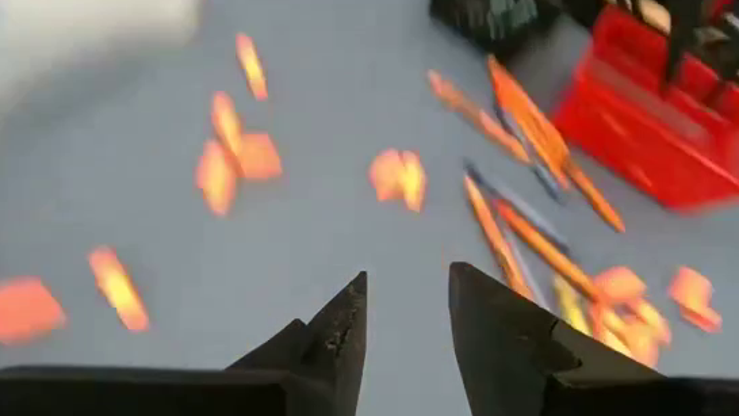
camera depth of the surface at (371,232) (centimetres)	25.5
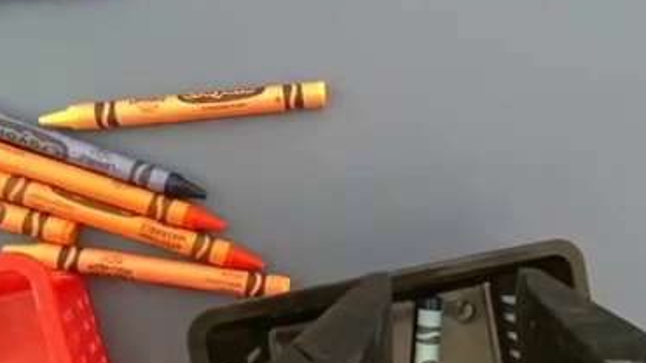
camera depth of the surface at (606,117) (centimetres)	20.6
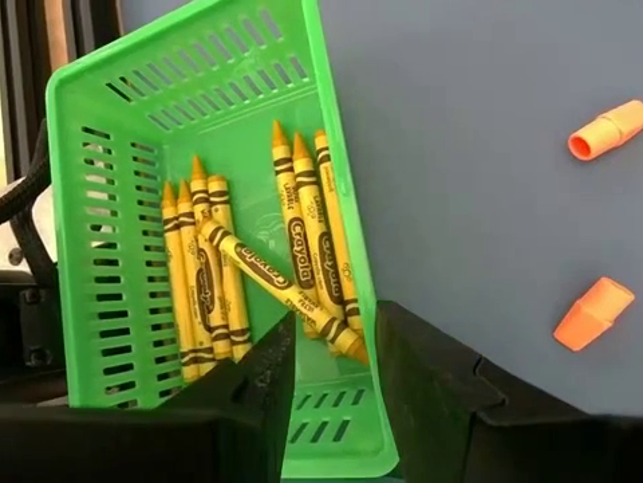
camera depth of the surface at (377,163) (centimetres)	18.2
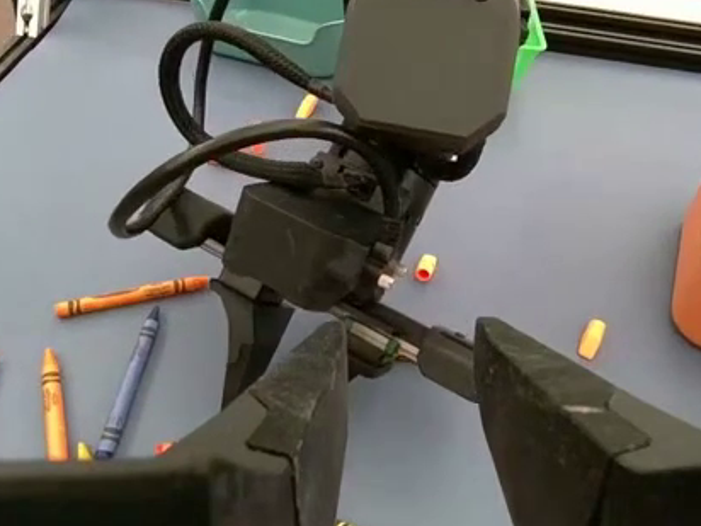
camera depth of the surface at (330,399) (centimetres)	8.1
